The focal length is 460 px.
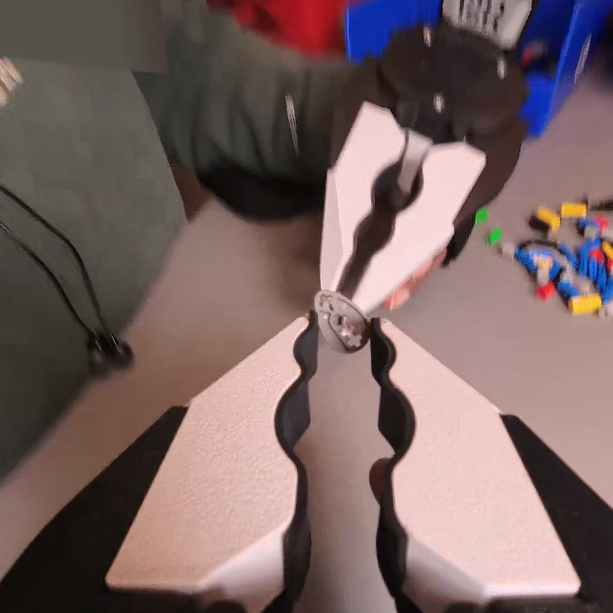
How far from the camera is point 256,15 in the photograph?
91.6 centimetres

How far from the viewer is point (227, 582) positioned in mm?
61

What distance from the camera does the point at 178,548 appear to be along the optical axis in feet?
0.215

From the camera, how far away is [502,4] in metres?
0.217

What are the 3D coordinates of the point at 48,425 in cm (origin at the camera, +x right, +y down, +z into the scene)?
(-14.4, 7.1, 26.8)

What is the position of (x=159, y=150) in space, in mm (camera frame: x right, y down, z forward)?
(-109, -113, 384)

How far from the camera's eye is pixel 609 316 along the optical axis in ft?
0.823

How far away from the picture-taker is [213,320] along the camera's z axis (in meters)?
0.315

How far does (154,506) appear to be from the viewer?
0.239 ft

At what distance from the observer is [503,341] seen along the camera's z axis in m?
0.252

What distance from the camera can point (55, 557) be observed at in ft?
0.215
